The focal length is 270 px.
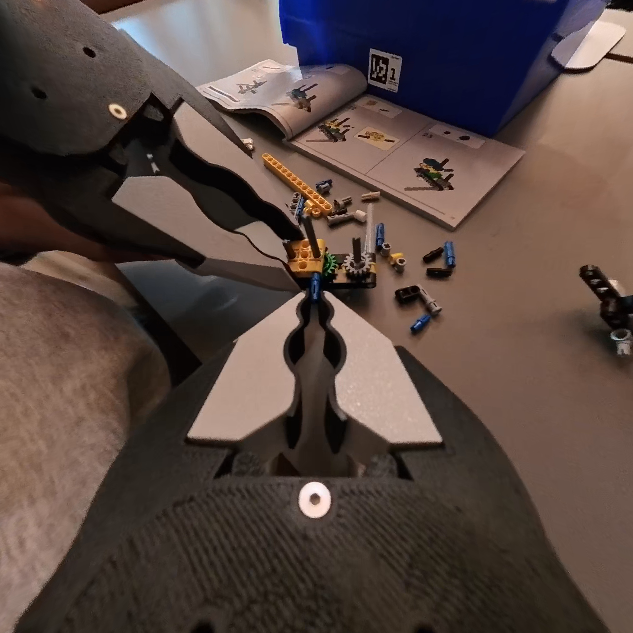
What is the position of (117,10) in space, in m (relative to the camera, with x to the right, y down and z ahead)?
(-0.397, -0.611, 0.530)

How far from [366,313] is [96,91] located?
16.6 cm

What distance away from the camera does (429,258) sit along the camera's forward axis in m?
0.20

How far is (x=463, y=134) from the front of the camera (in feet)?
0.88

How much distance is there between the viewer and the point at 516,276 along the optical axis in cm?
18.8

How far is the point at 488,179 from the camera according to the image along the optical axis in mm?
231

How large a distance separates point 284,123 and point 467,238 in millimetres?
207

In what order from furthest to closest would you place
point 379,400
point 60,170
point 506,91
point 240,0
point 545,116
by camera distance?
point 240,0, point 545,116, point 506,91, point 60,170, point 379,400

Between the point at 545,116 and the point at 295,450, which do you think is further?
the point at 545,116

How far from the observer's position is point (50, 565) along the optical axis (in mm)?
92

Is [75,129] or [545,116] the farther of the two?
[545,116]

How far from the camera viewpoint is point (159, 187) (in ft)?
0.39

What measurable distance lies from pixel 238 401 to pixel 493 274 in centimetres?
19.5

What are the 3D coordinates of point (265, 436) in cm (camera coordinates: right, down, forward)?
(-1.3, 3.0, 6.7)

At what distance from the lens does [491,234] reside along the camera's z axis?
207 mm

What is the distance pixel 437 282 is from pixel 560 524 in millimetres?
140

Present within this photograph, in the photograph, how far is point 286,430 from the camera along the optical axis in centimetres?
7.1
